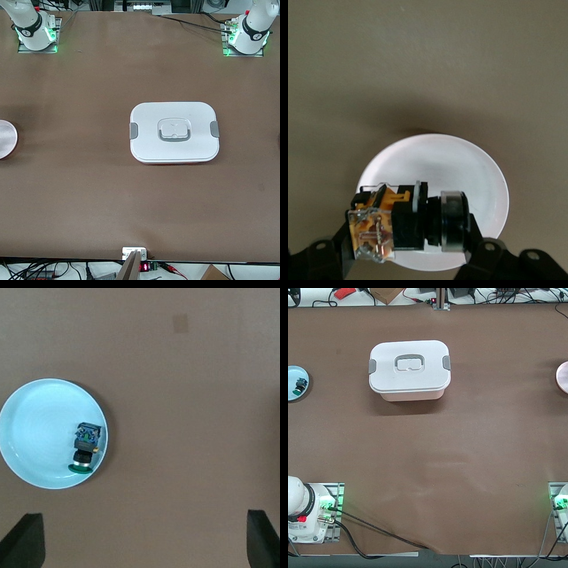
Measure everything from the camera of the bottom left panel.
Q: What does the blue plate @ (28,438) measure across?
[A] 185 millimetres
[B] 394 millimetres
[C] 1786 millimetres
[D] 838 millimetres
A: A
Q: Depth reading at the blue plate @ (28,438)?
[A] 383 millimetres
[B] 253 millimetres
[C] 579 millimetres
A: C
